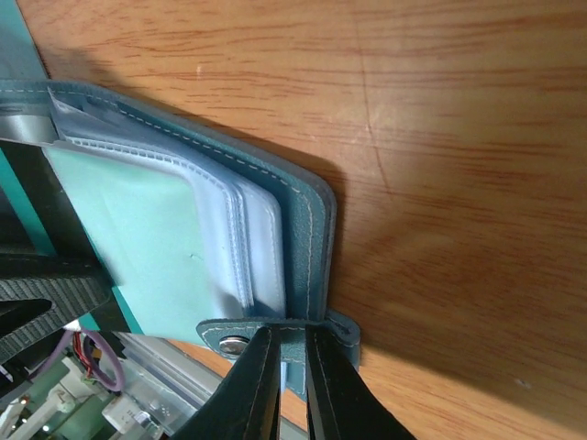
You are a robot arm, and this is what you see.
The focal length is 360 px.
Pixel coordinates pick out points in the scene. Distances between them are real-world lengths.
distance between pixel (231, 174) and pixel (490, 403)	3 in
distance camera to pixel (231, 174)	3 in
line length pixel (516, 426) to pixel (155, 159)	4 in
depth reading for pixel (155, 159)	3 in
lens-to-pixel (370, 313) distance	3 in
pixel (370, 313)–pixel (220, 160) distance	2 in
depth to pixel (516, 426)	3 in
